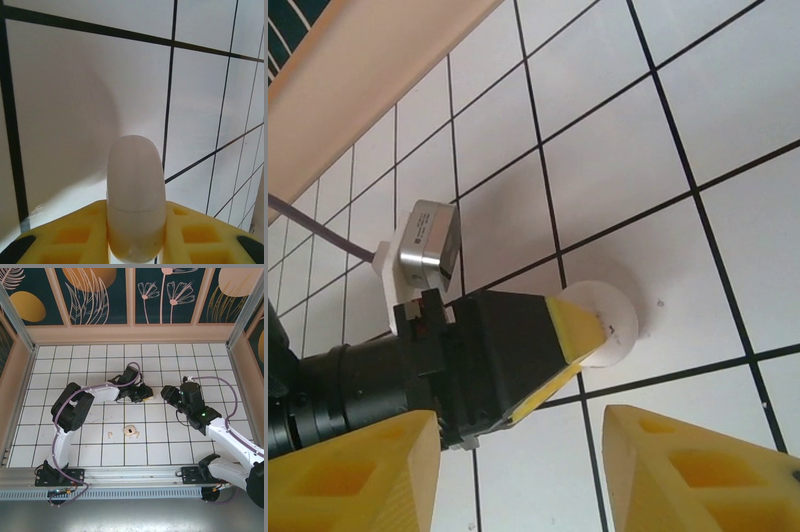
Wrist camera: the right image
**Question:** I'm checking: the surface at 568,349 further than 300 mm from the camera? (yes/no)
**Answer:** no

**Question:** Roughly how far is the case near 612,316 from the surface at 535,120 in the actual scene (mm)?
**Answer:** 203

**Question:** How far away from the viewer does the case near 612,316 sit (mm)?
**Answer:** 239

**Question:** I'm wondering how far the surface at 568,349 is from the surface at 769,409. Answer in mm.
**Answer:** 100

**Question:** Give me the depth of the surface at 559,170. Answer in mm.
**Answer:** 338

